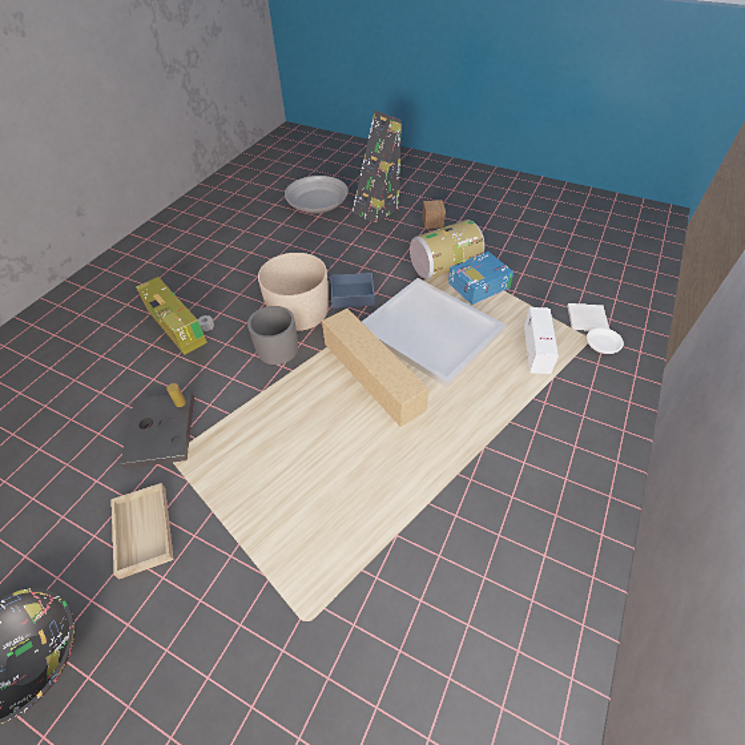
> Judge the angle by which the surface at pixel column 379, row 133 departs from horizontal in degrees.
67
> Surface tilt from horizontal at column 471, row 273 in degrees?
1
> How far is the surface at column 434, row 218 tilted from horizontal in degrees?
89
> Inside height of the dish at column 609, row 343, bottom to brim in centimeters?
0.8
